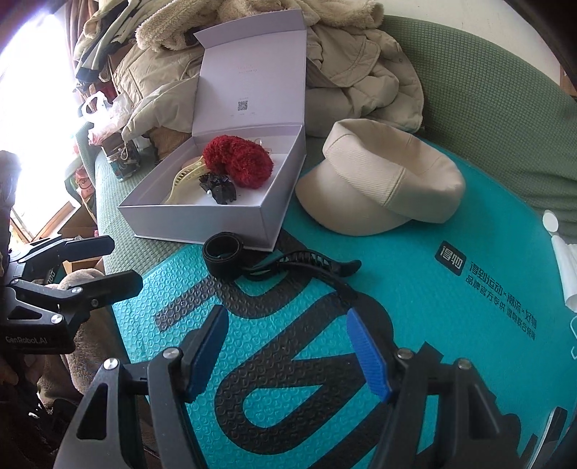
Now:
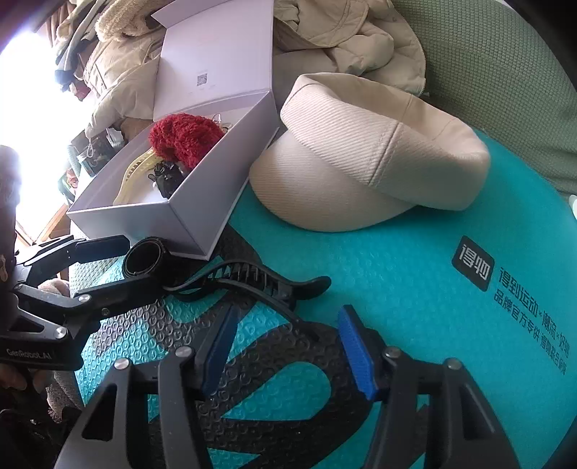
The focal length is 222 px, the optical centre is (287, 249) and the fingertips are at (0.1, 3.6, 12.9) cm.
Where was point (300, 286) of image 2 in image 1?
[345, 265]
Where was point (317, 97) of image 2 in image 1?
[353, 145]
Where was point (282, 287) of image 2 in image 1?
[334, 265]
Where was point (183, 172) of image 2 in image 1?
[234, 185]
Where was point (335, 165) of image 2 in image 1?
[362, 192]
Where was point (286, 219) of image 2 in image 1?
[326, 226]
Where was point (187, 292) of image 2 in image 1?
[259, 273]
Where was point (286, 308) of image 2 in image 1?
[337, 278]
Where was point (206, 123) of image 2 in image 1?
[258, 148]
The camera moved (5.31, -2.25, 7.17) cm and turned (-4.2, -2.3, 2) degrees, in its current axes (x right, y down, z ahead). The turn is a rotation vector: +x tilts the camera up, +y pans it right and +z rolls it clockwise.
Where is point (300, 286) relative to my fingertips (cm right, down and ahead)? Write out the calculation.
In image 1: (345, 265)
Lens distortion: small
Without the rotation = (345, 265) rotated by (4.2, 2.3, -2) degrees = (355, 247)
Shift in x = 355 - 300 = 55 px
Pixels from centre = 355 - 287 = 68 px
Depth = (focal length * move right - pixels from centre * move ahead) / shift = (222 * 5.31 - 68 * 7.17) / 55 = (1178.82 - 487.56) / 55 = 691.26 / 55 = 12.6 cm
Right of the camera = (x - centre x) * depth / focal length = (300 - 287) * 12.6 / 222 = 0.7 cm
Down from the camera = (y - centre y) * depth / focal length = (286 - 249) * 12.6 / 222 = 2.1 cm
Offset = (right, down, depth) - fingertips = (0.7, 2.1, 12.6) - (0.1, 3.6, 12.9) = (0.6, -1.5, -0.3) cm
Would the fingertips close on that exact spot? maybe
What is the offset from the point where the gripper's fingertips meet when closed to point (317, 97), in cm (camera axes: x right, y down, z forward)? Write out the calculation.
In image 1: (353, 145)
Lens distortion: too large to triangulate
Depth by eye: about 12.0 cm
Right of the camera: about 2.0 cm
Down from the camera: about -9.9 cm
Offset = (right, down, depth) - fingertips = (2.0, -9.9, 12.0) - (0.1, 3.6, 12.9) = (1.9, -13.5, -0.9) cm
Would the fingertips close on that exact spot? no
